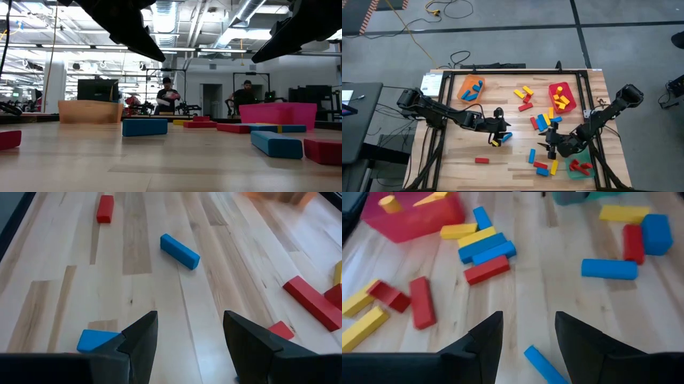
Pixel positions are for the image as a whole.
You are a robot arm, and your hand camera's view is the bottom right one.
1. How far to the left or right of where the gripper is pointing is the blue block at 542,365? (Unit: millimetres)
right: 21 millimetres
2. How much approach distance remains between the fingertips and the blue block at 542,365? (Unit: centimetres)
5.6 centimetres
